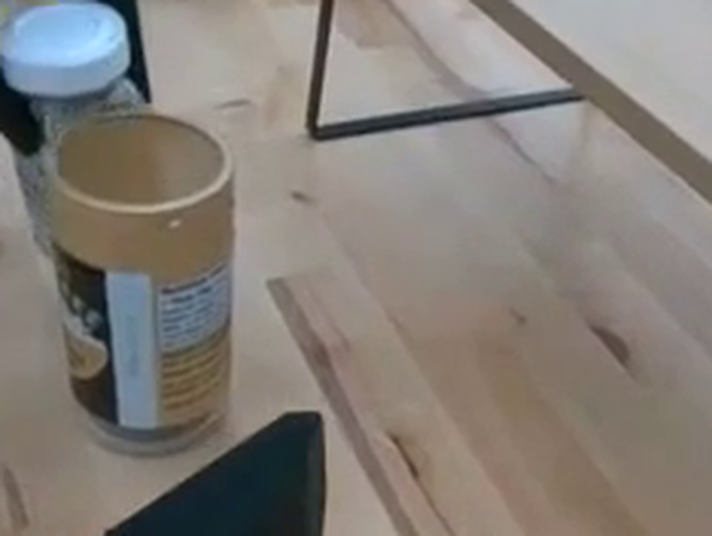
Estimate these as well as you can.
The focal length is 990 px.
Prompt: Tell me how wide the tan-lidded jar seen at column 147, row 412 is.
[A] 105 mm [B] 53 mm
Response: [B]

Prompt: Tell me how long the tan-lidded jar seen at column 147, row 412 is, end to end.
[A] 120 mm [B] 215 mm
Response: [A]

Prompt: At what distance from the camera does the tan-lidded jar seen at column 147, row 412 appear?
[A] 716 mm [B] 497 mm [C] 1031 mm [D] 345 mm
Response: [D]

